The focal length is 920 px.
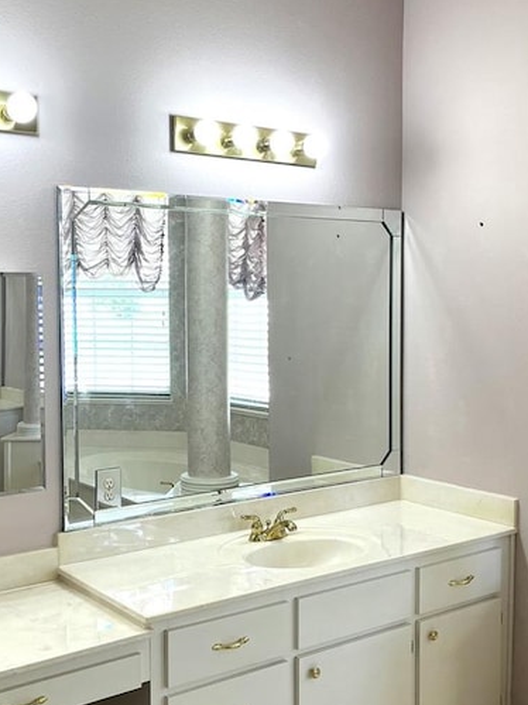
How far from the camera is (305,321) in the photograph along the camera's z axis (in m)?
3.18

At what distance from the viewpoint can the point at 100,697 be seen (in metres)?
2.14

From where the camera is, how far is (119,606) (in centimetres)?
231

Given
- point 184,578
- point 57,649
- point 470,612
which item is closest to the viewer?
point 57,649

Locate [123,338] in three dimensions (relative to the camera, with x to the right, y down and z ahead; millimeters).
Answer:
(-417, -42, 2712)

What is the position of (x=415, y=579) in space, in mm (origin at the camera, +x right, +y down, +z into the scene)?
(457, 685, 2784)

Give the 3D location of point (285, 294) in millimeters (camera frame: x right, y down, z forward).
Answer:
(74, -197, 3122)

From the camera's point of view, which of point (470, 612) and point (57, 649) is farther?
point (470, 612)

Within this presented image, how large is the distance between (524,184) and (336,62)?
0.78 meters

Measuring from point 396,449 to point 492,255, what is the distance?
2.66 feet

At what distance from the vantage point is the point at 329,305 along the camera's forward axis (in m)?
3.24

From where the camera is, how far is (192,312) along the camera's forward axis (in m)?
2.87

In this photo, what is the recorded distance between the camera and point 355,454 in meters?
3.33

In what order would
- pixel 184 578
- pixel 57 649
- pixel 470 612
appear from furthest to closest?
1. pixel 470 612
2. pixel 184 578
3. pixel 57 649

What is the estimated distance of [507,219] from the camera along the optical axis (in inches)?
120

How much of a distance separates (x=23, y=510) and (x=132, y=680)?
615 mm

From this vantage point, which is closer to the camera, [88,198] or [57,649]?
[57,649]

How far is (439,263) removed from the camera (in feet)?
10.8

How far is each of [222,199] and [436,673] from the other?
5.33ft

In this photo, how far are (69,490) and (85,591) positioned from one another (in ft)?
0.98

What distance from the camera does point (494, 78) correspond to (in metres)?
3.07

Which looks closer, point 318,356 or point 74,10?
point 74,10

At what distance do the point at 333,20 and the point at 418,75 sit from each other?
1.26 feet
